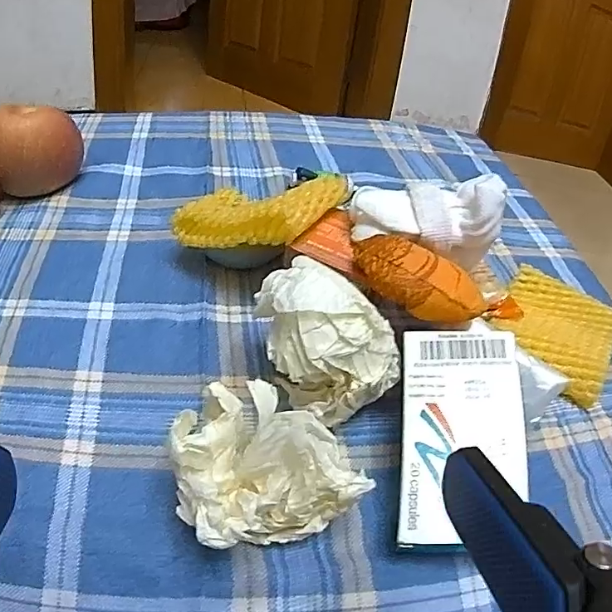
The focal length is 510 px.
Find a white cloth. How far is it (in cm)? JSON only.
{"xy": [332, 346], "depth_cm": 18.1}
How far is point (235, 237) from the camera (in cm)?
24.7
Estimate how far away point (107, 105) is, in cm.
156.6
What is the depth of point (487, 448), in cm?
16.8
